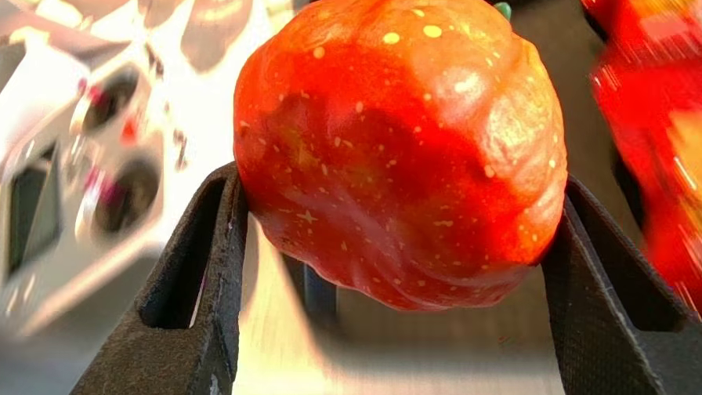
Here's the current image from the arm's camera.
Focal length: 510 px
Prompt: Estimate the distance between the camera and the spot at (117, 142).
Response: 11.8 in

Prompt: If I'm looking through this camera, how far away is the spot at (46, 238)?
Response: 11.1 in

Prompt: Estimate the camera's range to the spot at (79, 270).
Response: 10.2 in

Prompt: Please identify which of the spot at (262, 26) and the spot at (102, 226) is nearest the camera.
Response: The spot at (102, 226)

Prompt: How far do you reckon the spot at (262, 26) is from the spot at (117, 142)?
Response: 7.3 in

Prompt: How far is the spot at (276, 263) from where the picture was taken?
Response: 11.2 in

